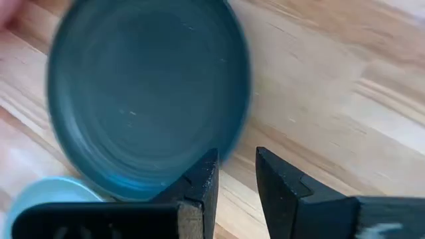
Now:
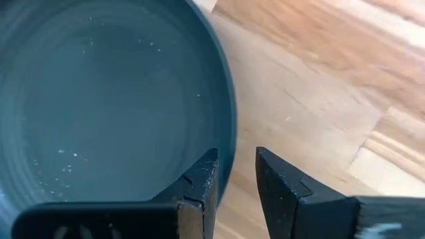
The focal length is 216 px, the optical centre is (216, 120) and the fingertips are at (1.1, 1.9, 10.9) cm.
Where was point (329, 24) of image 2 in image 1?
out of view
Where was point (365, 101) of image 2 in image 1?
[353, 55]
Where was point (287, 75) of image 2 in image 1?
[291, 40]
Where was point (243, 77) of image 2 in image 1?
[257, 45]
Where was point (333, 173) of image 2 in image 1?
[329, 114]
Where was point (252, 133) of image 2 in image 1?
[264, 87]
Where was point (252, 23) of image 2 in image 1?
[262, 2]
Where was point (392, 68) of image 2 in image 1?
[373, 27]
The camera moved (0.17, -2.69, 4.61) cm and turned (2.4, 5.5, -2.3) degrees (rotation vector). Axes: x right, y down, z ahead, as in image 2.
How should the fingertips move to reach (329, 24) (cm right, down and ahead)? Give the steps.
Match in image 1: out of view, so can't triangulate
Depth by eye ≈ 12.6 cm
Right of the camera = (x − centre x) × depth ÷ focal length = (329 − 216) × 12.6 ÷ 216 = 6.6 cm
Down from the camera = (y − centre y) × depth ÷ focal length = (24 − 120) × 12.6 ÷ 216 = -5.6 cm
From the fingertips = (right, down, depth) − fingertips = (6.6, -5.6, 12.6) − (1.1, 1.9, 10.9) = (5.5, -7.5, 1.7) cm
Between the fingers? no
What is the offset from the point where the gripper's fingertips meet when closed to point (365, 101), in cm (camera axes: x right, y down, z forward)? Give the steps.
Match in image 1: (353, 55)
Lens distortion: small
With the camera's turn undone = (353, 55) rotated by (-2.4, -5.5, 2.3) degrees = (326, 73)
Parallax in x = 326 − 365 = -39 px
Pixels from centre = 326 − 216 = 110 px
Depth = (focal length × move right − pixels from centre × move ahead) ÷ parallax = (216 × 0.17 − 110 × 4.61) ÷ (-39) = (36.72 − 507.1) ÷ (-39) = -470.38 ÷ (-39) = 12.1 cm
Right of the camera ≈ 8.5 cm
Down from the camera ≈ -1.1 cm
From the fingertips = (right, down, depth) − fingertips = (8.5, -1.1, 12.1) − (1.1, 1.9, 10.9) = (7.4, -3.0, 1.2) cm
Between the fingers? no
